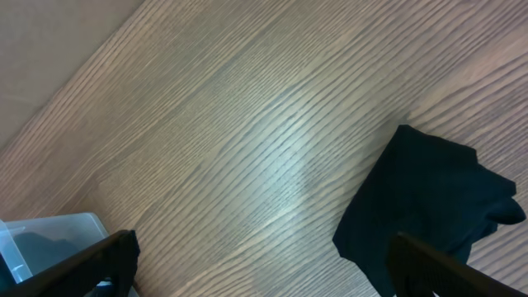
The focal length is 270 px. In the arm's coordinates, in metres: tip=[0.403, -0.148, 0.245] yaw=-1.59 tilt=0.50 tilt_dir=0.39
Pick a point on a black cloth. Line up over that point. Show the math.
Black cloth: pixel (431, 196)
Going straight down, the gripper lands at: (304, 179)
Error right in the image ≈ 0.137 m
Error up in the image ≈ -0.012 m
Image right, in the arm's axes = (cos(yaw), sin(yaw)) = (cos(-1.59), sin(-1.59)) = (-0.019, -1.000)
Image up, in the arm's axes = (-sin(yaw), cos(yaw)) = (1.000, -0.019)
Move = error right · image right + error up · image up = 0.137 · (-0.019, -1.000) + (-0.012) · (1.000, -0.019) = (-0.015, -0.137) m
New position = tip + move = (0.403, -0.148) + (-0.015, -0.137) = (0.388, -0.285) m
Distance to move = √((-0.015)² + (-0.137)²) = 0.138 m
Lined up before the move (within 0.02 m)? 0.138 ≥ 0.02, so no
